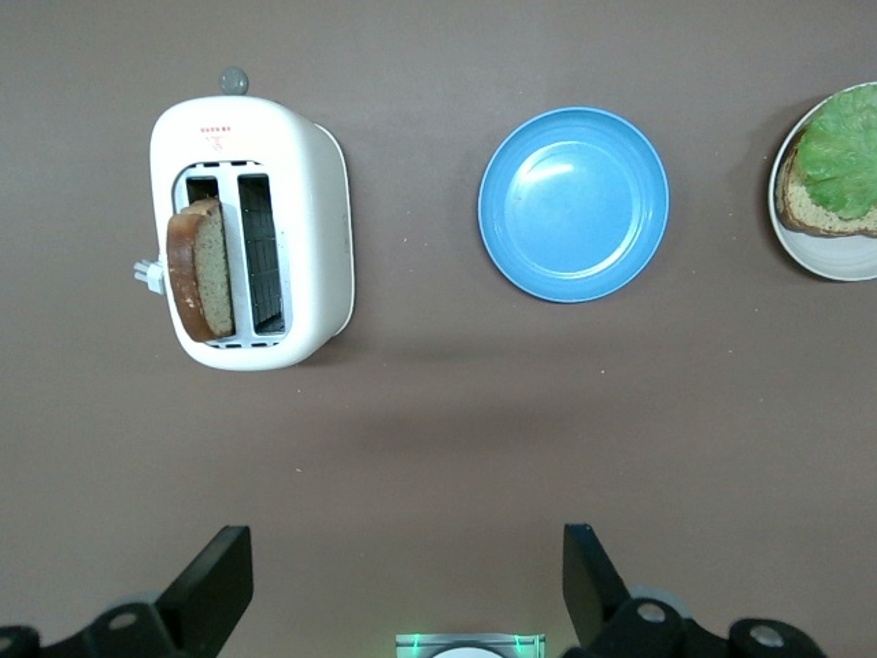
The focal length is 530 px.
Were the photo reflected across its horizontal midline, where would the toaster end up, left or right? left
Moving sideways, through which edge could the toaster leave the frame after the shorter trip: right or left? left
